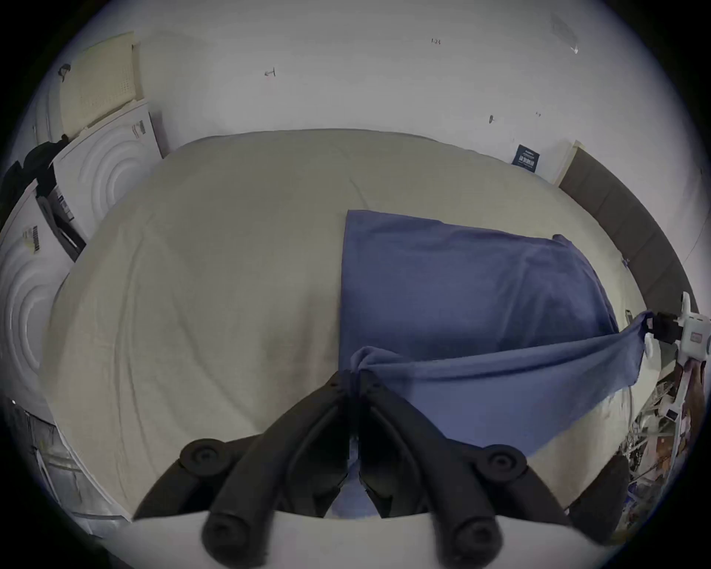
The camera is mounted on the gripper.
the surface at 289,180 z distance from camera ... 14.7 inches
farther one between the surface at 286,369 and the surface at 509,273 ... The surface at 509,273
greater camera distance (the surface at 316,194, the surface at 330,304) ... The surface at 316,194
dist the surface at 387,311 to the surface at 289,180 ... 12.9 inches
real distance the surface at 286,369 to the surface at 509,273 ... 12.4 inches
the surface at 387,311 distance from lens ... 8.6 inches
